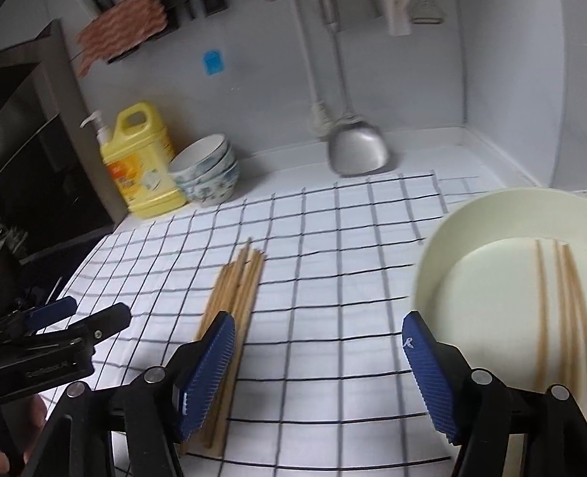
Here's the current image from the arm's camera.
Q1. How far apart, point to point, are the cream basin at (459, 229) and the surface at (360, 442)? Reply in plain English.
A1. My estimate is 19.4 centimeters.

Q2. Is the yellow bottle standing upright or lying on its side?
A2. The yellow bottle is standing upright.

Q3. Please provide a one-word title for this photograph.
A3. Sticks

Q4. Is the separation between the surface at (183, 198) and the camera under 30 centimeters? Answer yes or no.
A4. No

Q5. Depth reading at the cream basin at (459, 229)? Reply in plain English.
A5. It's roughly 22.6 centimeters from the lens.

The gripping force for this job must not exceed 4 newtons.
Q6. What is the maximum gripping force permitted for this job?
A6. The maximum permitted gripping force is 4 newtons.

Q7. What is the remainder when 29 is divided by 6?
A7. The remainder is five.

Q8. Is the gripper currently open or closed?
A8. It is open.

